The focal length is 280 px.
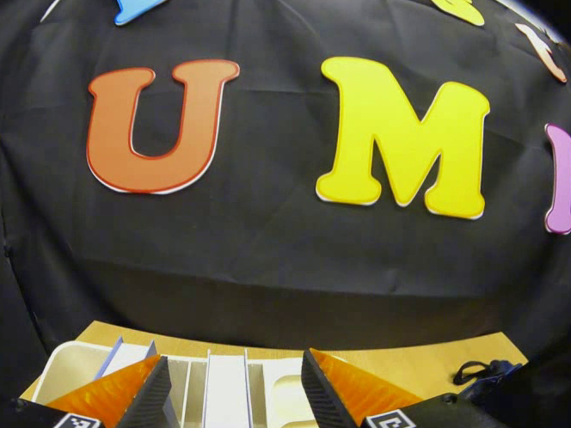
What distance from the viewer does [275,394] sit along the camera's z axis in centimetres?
21.6

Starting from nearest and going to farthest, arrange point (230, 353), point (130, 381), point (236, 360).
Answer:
point (130, 381), point (236, 360), point (230, 353)

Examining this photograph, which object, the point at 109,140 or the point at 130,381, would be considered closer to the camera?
the point at 130,381

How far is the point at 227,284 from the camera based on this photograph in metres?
0.464

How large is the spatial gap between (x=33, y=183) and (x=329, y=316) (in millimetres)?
698

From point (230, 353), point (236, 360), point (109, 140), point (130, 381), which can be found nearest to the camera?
point (130, 381)

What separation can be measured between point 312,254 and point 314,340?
218 mm

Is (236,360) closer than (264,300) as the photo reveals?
Yes

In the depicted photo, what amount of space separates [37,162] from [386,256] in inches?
28.99

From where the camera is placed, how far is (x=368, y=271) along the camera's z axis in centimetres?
47.1

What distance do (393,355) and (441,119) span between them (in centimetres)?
55.0

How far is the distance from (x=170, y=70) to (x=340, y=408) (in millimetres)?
554

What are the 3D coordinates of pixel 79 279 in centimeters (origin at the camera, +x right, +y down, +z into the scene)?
(-45.5, 16.0, 46.2)

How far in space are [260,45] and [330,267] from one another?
18.64 inches

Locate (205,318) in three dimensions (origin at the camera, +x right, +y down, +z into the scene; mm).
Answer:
(-154, 234, 483)

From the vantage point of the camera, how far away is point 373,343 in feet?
1.693

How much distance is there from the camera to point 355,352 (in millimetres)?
500

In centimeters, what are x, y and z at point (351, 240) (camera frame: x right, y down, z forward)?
(11.6, 5.0, 46.5)

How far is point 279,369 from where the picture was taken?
9.50 inches

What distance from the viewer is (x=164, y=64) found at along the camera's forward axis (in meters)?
0.400

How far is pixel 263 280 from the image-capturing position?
1.527 feet

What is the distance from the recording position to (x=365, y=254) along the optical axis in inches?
18.43

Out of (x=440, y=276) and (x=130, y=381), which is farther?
(x=440, y=276)
